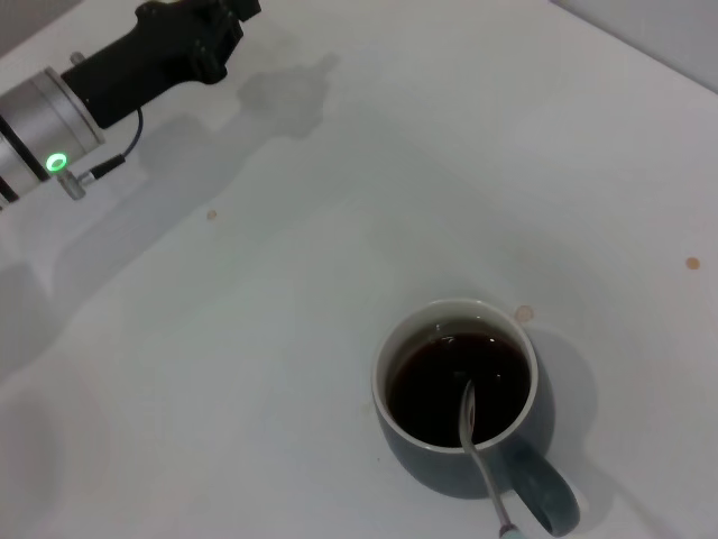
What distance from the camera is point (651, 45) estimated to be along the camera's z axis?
1.582ft

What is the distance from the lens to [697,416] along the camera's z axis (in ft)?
1.218

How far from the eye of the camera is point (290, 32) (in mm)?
606

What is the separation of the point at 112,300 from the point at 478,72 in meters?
0.327

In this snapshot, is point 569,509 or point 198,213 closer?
point 569,509

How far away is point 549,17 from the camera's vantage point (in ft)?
1.767

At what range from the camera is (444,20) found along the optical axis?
567 mm

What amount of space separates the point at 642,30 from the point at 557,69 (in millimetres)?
62

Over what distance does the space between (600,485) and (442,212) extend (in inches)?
7.99

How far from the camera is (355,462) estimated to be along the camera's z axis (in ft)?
1.323

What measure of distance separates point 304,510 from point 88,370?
193 mm

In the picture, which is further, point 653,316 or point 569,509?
point 653,316

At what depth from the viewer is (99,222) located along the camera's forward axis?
547 mm

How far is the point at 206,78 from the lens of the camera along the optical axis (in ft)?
1.506

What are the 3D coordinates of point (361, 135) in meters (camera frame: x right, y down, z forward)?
(-0.004, -0.105, 0.527)

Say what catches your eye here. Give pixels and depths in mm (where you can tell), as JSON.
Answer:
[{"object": "spoon", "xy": [468, 429]}, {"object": "cup", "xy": [438, 473], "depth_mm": 341}]

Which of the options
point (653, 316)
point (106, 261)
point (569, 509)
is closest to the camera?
point (569, 509)

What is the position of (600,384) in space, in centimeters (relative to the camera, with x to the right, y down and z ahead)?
(13.4, 6.5, 39.1)
